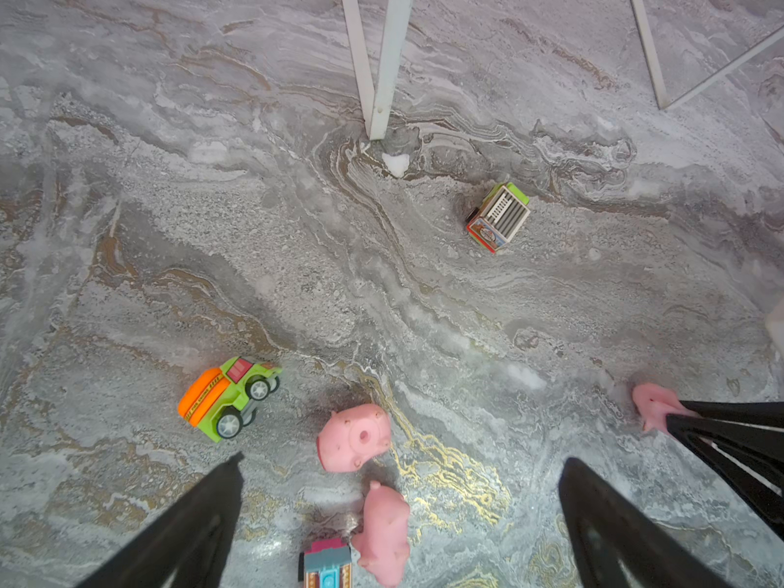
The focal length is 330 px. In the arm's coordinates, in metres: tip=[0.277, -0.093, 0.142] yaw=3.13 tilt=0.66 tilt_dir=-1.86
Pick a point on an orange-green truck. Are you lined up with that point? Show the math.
Orange-green truck: pixel (227, 397)
Where the gripper would land if it went straight down: (362, 407)
Offset right in the image ≈ -0.076 m
Offset up in the image ≈ 0.008 m
Image right, in the arm's axes = (cos(yaw), sin(yaw)) = (cos(3.13), sin(3.13)) = (-1.000, 0.012)
Image up, in the arm's axes = (-sin(yaw), cos(yaw)) = (-0.012, -1.000)
Move = offset right · image right + offset up · image up = -0.076 · (-1.000, 0.012) + 0.008 · (-0.012, -1.000) = (0.076, -0.009) m
Goal = tip + move = (0.277, -0.093) + (0.076, -0.009) = (0.353, -0.102) m
Distance to move = √(0.076² + (-0.009)²) = 0.077 m
Lined up (within 0.02 m)? 0.077 ≥ 0.02, so no
